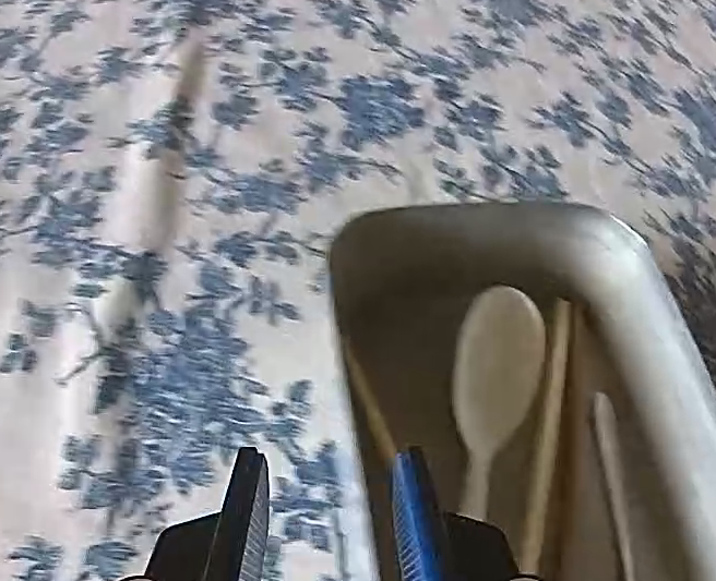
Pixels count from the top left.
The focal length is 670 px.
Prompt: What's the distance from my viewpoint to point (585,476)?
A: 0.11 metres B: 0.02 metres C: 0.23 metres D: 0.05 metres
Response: C: 0.23 metres

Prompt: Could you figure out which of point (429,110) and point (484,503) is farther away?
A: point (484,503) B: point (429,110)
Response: B: point (429,110)

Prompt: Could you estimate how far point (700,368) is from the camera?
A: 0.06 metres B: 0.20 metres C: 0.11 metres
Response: B: 0.20 metres

